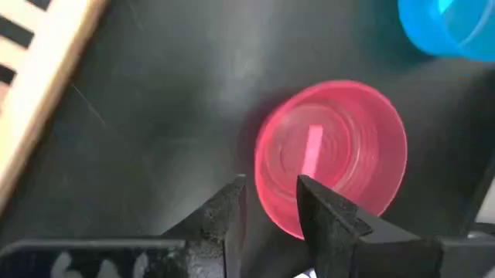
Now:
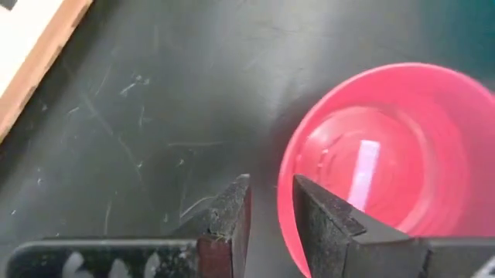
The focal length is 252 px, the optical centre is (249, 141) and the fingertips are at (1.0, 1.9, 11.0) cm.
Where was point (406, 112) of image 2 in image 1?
[342, 109]
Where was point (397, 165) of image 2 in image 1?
[335, 143]
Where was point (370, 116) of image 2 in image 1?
[316, 109]
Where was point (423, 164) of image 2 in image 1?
[355, 143]
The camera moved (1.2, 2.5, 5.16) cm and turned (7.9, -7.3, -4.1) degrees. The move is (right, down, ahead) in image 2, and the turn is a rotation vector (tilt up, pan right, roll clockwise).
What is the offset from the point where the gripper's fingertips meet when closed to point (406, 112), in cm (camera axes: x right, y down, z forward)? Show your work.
Match in image 1: (342, 109)
Lens distortion: small
Without the rotation = (342, 109) rotated by (-7.9, 7.3, 4.1) degrees = (381, 151)
Shift in y = 151 − 112 = 39 px
Pixels from centre = 151 − 141 = 10 px
Depth = (focal length × move down − pixels from centre × move ahead) / shift = (252 × 2.5 − 10 × 5.16) / 39 = (630 − 51.6) / 39 = 578.4 / 39 = 14.8 cm
Right of the camera = (x − centre x) × depth / focal length = (406 − 249) × 14.8 / 252 = 9.2 cm
Down from the camera = (y − centre y) × depth / focal length = (112 − 141) × 14.8 / 252 = -1.7 cm
From the fingertips = (right, down, depth) − fingertips = (9.2, -1.7, 14.8) − (1.0, 1.9, 11.0) = (8.2, -3.6, 3.8) cm
Between the fingers? no
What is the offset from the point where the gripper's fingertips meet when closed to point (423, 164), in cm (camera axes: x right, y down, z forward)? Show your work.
Match in image 1: (355, 143)
Lens distortion: small
Without the rotation = (355, 143) rotated by (-7.9, 7.3, 4.1) degrees = (395, 189)
Shift in x = 395 − 423 = -28 px
Pixels from centre = 395 − 249 = 146 px
Depth = (focal length × move right − pixels from centre × move ahead) / shift = (252 × 1.2 − 146 × 5.16) / (-28) = (302.4 − 753.36) / (-28) = -450.96 / (-28) = 16.1 cm
Right of the camera ≈ 11.3 cm
Down from the camera ≈ 1.5 cm
From the fingertips = (right, down, depth) − fingertips = (11.3, 1.5, 16.1) − (1.0, 1.9, 11.0) = (10.3, -0.4, 5.1) cm
Between the fingers? no
